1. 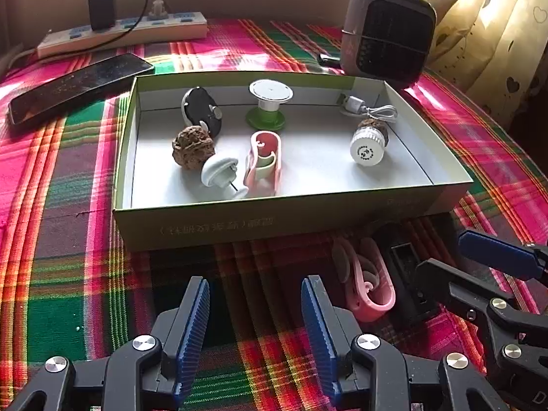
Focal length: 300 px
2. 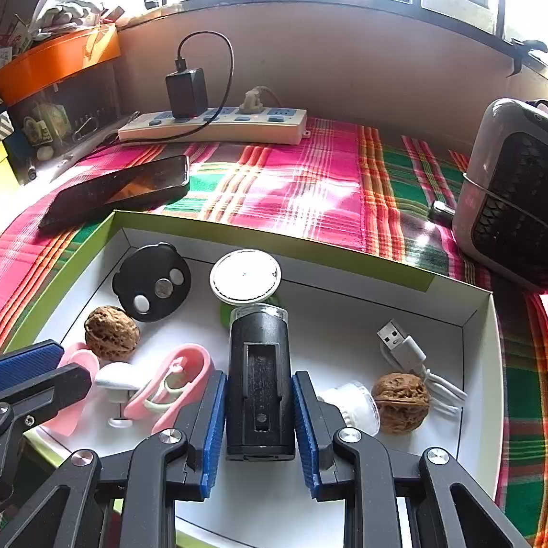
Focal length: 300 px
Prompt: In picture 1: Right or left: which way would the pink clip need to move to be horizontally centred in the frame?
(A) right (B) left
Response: (B) left

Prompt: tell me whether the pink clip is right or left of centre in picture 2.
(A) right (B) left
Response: (B) left

